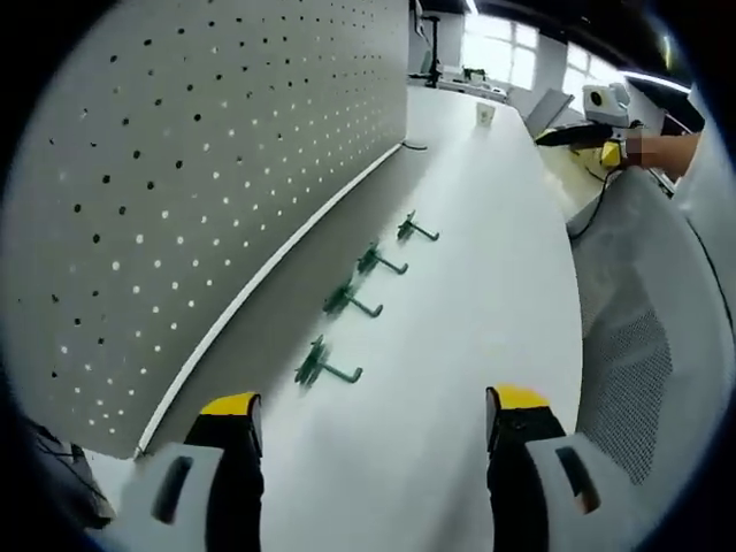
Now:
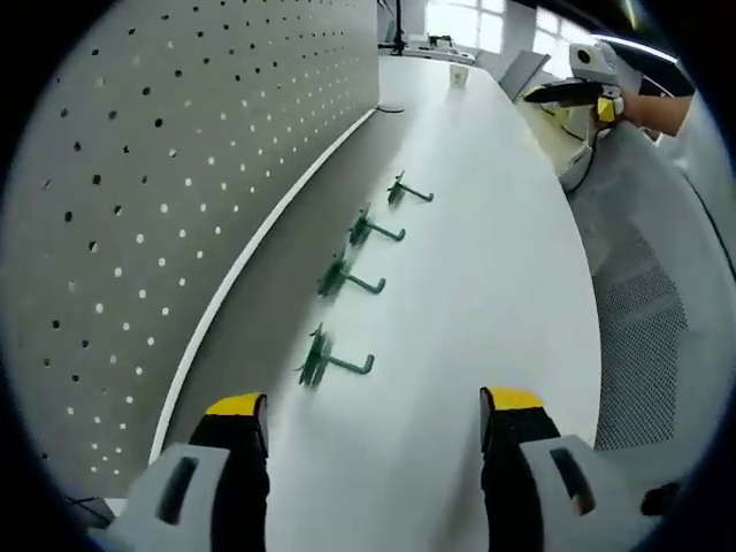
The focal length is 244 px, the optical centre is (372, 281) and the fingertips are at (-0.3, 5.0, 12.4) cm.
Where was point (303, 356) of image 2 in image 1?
[302, 360]
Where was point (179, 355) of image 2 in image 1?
[181, 363]
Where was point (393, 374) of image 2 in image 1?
[383, 385]
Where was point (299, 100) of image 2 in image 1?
[322, 128]
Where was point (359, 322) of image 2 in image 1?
[356, 339]
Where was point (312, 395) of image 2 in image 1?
[305, 395]
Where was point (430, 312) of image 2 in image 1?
[421, 337]
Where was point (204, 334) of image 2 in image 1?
[207, 346]
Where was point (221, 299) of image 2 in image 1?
[228, 318]
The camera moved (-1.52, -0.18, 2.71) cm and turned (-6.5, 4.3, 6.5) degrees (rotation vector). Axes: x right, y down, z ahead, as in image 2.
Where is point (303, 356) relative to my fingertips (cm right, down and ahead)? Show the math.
In image 1: (302, 360)
Lens distortion: too large to triangulate
Depth by eye ≈ 16.4 cm
Right of the camera ≈ -4.9 cm
Down from the camera ≈ 5.4 cm
From the fingertips = (right, down, depth) - fingertips = (-4.9, 5.4, 16.4) - (-0.3, 5.0, 12.4) = (-4.6, 0.4, 4.0) cm
Between the fingers? no
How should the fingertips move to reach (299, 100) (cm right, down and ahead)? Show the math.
In image 1: (322, 128)
Lens distortion: too large to triangulate
Depth by eye ≈ 20.1 cm
Right of the camera ≈ -7.8 cm
Down from the camera ≈ -19.6 cm
From the fingertips = (right, down, depth) - fingertips = (-7.8, -19.6, 20.1) - (-0.3, 5.0, 12.4) = (-7.5, -24.6, 7.7) cm
Between the fingers? no
